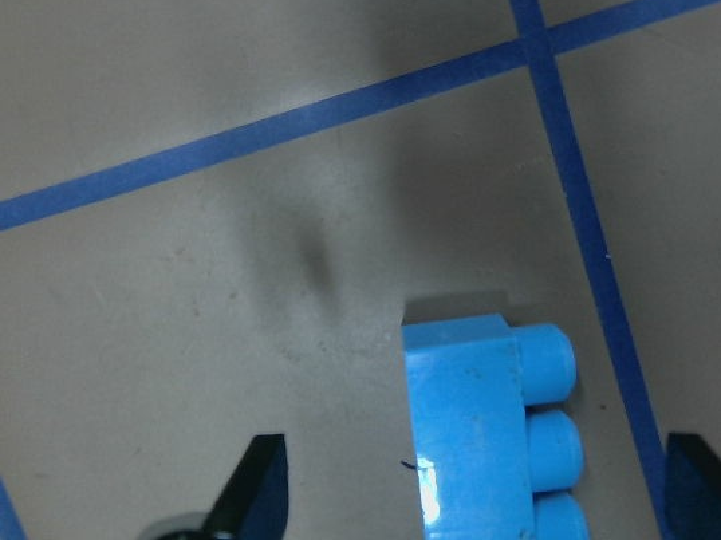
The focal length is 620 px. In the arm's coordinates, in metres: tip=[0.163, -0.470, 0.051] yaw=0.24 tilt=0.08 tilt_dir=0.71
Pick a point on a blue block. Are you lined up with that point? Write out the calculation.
Blue block: pixel (499, 465)
Going straight down, the gripper lands at: (463, 390)
Error right in the picture ≈ 0.012 m
Error up in the picture ≈ -0.026 m
Picture right, in the arm's axes = (cos(yaw), sin(yaw)) = (cos(0.24), sin(0.24)) = (0.971, 0.238)
Picture up, in the arm's axes = (-sin(yaw), cos(yaw)) = (-0.238, 0.971)
Move = error right × picture right + error up × picture up = 0.012 × (0.971, 0.238) + (-0.026) × (-0.238, 0.971) = (0.018, -0.022) m
Goal = tip + move = (0.163, -0.470) + (0.018, -0.022) = (0.181, -0.492) m
Distance to move = √(0.018² + (-0.022)²) = 0.028 m
Lined up (within 0.02 m)? 0.028 ≥ 0.02, so no
